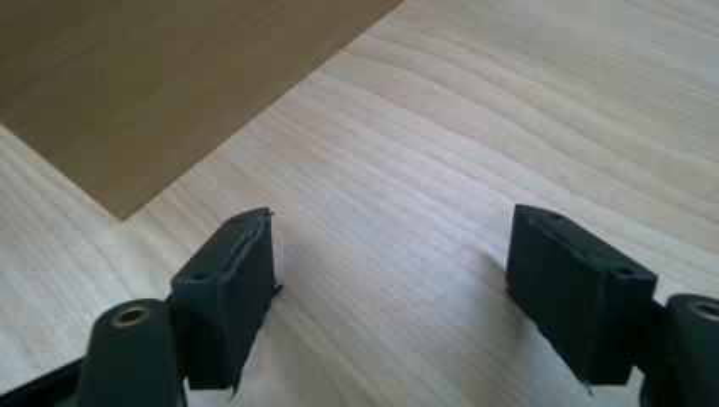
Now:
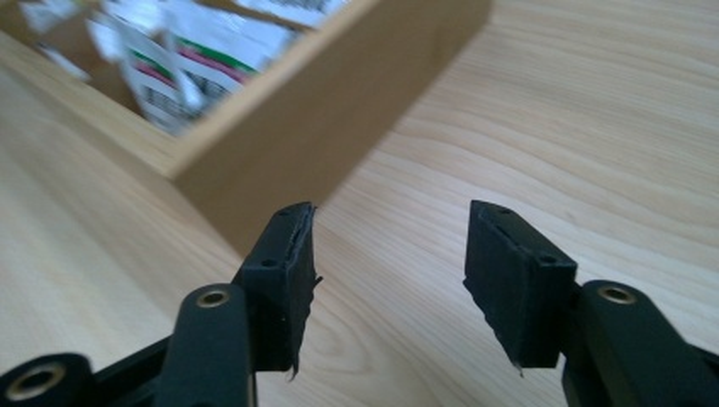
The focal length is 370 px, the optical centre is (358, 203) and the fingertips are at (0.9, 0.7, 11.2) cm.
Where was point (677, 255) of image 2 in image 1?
[694, 239]
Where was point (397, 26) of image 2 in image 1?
out of view
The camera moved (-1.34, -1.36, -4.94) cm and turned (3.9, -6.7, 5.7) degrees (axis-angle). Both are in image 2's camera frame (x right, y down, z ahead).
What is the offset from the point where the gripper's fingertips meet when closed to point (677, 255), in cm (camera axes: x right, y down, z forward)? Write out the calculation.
Same point in image 1: (694, 239)
Lens distortion: small
Without the rotation = (694, 239) rotated by (-3.9, 6.7, -5.7) degrees = (789, 230)
Shift in x = 789 − 677 = 112 px
Pixels from centre = 789 − 358 = 431 px
Depth = (focal length × move right − pixels from centre × move ahead) ÷ shift = (370 × (-1.34) − 431 × (-4.94)) ÷ 112 = (-495.8 − (-2129.14)) ÷ 112 = 1633.34 ÷ 112 = 14.6 cm
Right of the camera = (x − centre x) × depth ÷ focal length = (677 − 358) × 14.6 ÷ 370 = 12.6 cm
Down from the camera = (y − centre y) × depth ÷ focal length = (255 − 203) × 14.6 ÷ 370 = 2.1 cm
Offset = (right, down, depth) − fingertips = (12.6, 2.1, 14.6) − (0.9, 0.7, 11.2) = (11.7, 1.4, 3.4) cm
Between the fingers? no
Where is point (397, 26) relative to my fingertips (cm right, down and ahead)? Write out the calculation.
Same point in image 1: out of view, so can't triangulate
Depth ≈ 17.0 cm
Right of the camera = (x − centre x) × depth ÷ focal length = (397 − 358) × 17.0 ÷ 370 = 1.8 cm
Down from the camera = (y − centre y) × depth ÷ focal length = (26 − 203) × 17.0 ÷ 370 = -8.1 cm
Offset = (right, down, depth) − fingertips = (1.8, -8.1, 17.0) − (0.9, 0.7, 11.2) = (0.9, -8.8, 5.8) cm
Between the fingers? no
